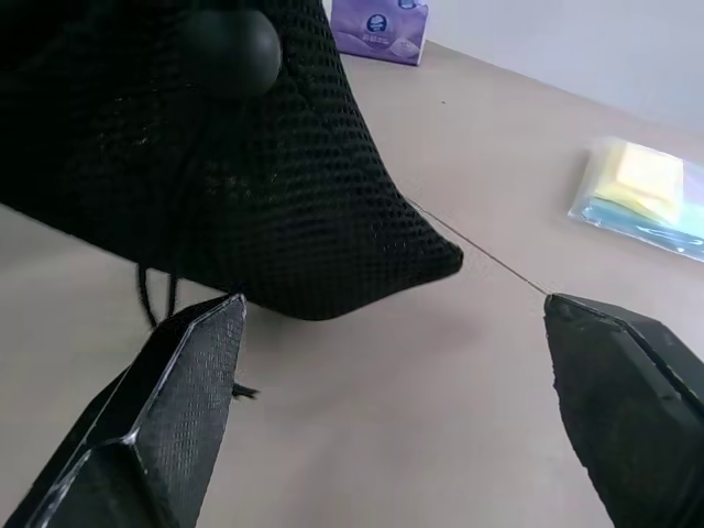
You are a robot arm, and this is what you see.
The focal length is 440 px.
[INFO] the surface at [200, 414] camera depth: 7.5 centimetres.
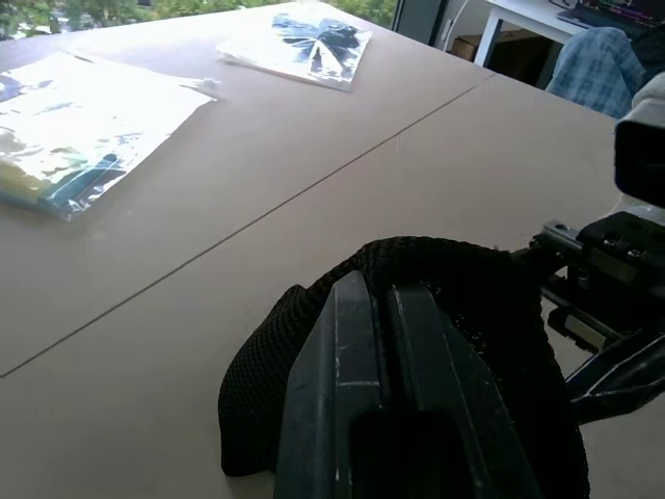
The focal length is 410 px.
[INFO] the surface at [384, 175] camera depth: 37.9 centimetres.
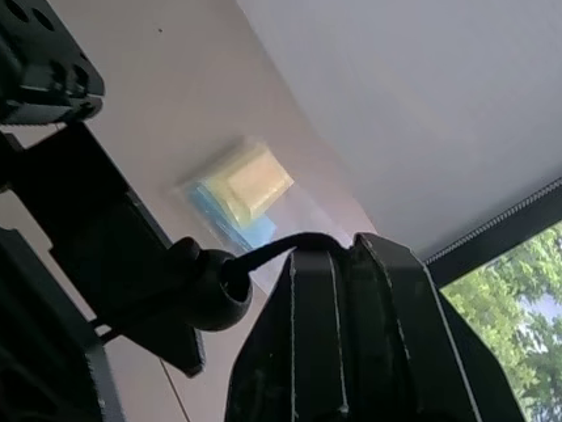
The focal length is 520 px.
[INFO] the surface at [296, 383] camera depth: 6.1 centimetres.
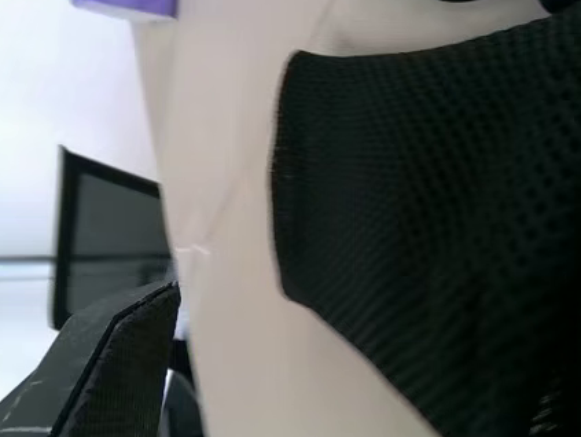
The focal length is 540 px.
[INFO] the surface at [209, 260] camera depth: 32.2 centimetres.
